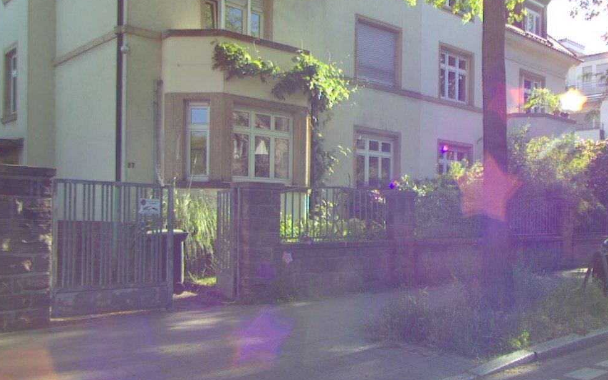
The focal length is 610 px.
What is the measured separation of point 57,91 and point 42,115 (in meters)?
0.72

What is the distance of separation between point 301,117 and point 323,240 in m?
5.45

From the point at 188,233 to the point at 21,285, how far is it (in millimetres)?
4785

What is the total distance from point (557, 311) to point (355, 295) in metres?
3.26

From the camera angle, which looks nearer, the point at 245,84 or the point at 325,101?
the point at 245,84

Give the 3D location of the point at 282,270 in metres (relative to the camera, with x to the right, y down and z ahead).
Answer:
(-0.34, 1.23, 9.60)

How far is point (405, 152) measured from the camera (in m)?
19.3

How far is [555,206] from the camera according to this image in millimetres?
15830

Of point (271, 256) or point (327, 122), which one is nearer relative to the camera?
point (271, 256)

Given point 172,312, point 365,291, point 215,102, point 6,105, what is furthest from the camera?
point 6,105

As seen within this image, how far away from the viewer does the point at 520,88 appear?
2380 cm

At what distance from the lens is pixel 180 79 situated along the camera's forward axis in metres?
13.6

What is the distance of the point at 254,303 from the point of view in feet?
29.8

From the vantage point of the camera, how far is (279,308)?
8.68 metres

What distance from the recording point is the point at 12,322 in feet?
23.1

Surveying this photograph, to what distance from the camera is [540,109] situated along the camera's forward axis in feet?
74.6

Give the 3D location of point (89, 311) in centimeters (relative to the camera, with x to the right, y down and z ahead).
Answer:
(-270, 147, 782)

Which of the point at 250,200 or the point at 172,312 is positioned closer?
the point at 172,312

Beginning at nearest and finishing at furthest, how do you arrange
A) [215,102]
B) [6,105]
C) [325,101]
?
[215,102], [325,101], [6,105]

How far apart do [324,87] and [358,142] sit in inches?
257

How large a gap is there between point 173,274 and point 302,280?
2321 mm

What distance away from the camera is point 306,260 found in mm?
9933

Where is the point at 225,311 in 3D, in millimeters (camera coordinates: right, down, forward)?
(-1063, 1591, 8363)
